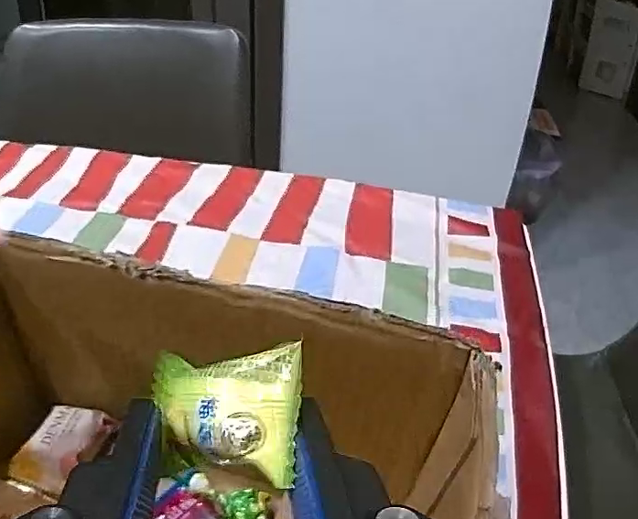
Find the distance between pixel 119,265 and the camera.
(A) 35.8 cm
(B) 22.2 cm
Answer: (B)
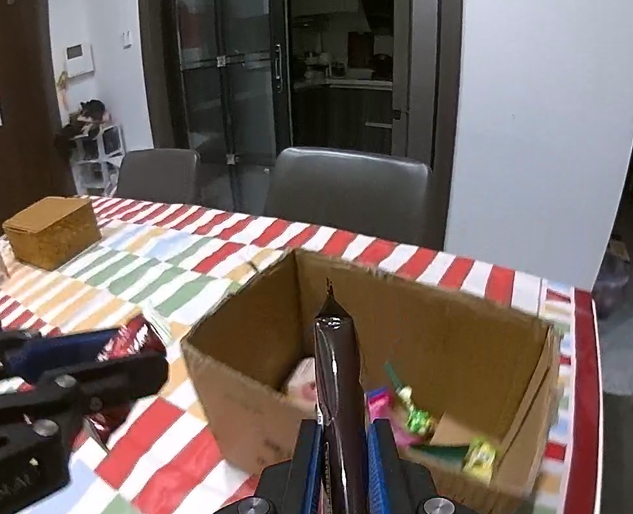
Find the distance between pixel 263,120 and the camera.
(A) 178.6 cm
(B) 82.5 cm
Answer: (A)
